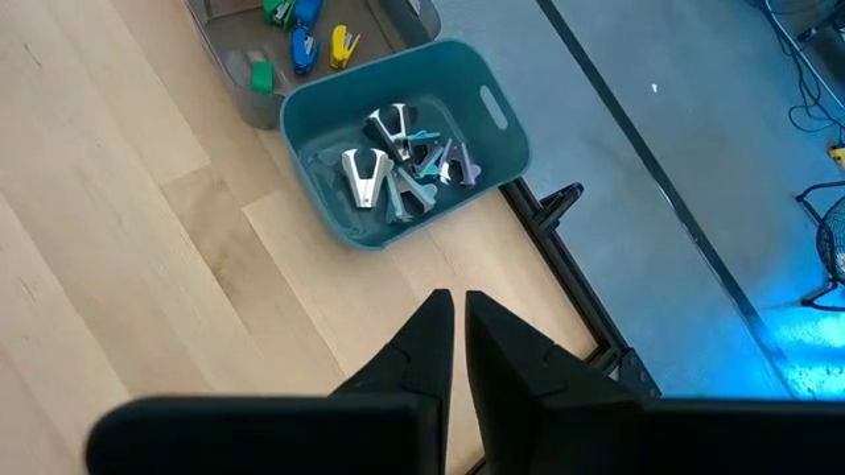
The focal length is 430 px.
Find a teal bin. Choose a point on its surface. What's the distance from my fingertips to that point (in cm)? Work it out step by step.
Where the fingertips would meet: pixel (461, 309), depth ≈ 10.9 cm
Teal bin: pixel (436, 78), depth ≈ 43.0 cm
Ahead = object depth − fingertip depth = 43.0 − 10.9 = 32.1 cm
Right of the fingertips ≈ 0.6 cm
Down from the fingertips ≈ -17.6 cm
Straight-line distance = √(ahead² + right² + down²) = √(32.1² + 0.6² + (-17.6)²) = 36.6 cm
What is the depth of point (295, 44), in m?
0.41
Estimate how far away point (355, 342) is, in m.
0.39
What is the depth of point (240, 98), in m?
0.37
